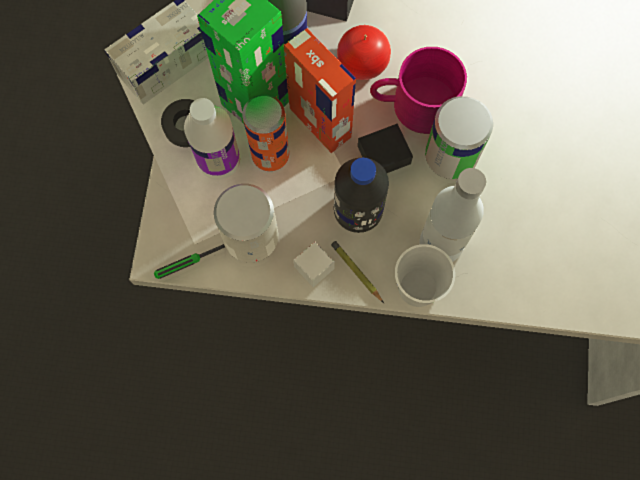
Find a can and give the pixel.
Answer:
(266, 132)

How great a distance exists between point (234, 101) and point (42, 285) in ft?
2.801

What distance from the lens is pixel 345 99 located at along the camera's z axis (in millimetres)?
976

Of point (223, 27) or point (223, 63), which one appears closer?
point (223, 27)

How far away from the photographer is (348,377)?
1645 mm

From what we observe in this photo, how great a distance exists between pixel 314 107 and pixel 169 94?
0.237 m

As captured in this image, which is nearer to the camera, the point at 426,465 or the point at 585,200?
the point at 585,200

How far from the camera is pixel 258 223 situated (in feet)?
3.145

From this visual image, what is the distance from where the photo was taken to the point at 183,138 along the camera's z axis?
3.579 feet

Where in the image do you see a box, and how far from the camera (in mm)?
[319, 90], 963 mm

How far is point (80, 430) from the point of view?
161.7 centimetres

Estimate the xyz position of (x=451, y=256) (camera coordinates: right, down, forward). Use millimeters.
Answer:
(170, 21, 1022)

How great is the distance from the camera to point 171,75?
1117 millimetres

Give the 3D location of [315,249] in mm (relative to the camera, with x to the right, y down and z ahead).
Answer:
(-6, 12, 1024)

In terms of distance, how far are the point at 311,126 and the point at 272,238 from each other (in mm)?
182

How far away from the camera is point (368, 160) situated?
94.4 centimetres

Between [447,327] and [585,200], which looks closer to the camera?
[585,200]

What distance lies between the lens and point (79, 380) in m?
1.646

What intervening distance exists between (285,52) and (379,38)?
0.172 m
